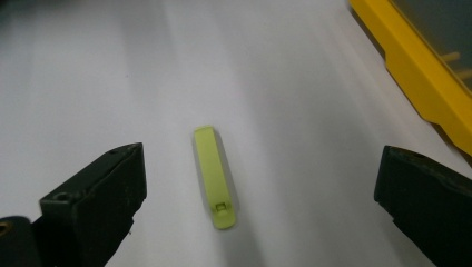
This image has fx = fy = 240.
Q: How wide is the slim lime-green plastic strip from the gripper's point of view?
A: 0.5 inches
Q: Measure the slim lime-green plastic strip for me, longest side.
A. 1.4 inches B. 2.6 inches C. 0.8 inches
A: B
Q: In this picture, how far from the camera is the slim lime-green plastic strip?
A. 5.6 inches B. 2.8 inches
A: A
